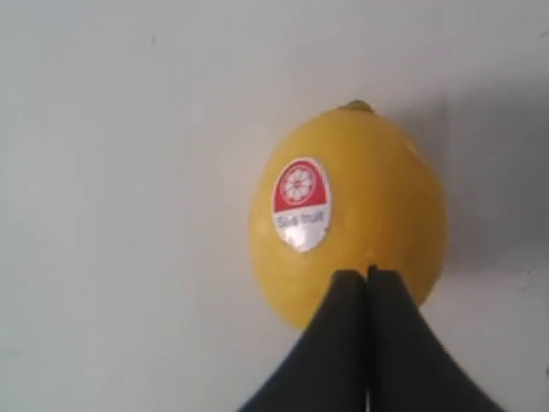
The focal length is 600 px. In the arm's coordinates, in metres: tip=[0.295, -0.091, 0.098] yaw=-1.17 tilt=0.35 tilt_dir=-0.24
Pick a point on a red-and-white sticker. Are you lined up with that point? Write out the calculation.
Red-and-white sticker: pixel (301, 204)
Where the gripper would land: (338, 273)
Offset right in the picture ≈ -0.008 m
Offset up in the picture ≈ 0.017 m
Picture right, in the arm's axes = (cos(yaw), sin(yaw)) = (cos(-1.17), sin(-1.17)) = (0.390, -0.921)
Picture up, in the arm's axes = (-sin(yaw), cos(yaw)) = (0.921, 0.390)
Move = offset right * picture right + offset up * picture up = -0.008 * (0.390, -0.921) + 0.017 * (0.921, 0.390) = (0.013, 0.014) m
Target = tip + move = (0.295, -0.091) + (0.013, 0.014) = (0.308, -0.077) m
Length of the move = sqrt(0.013^2 + 0.014^2) = 0.019 m
Lined up (within 0.02 m)? 0.019 < 0.02, so yes
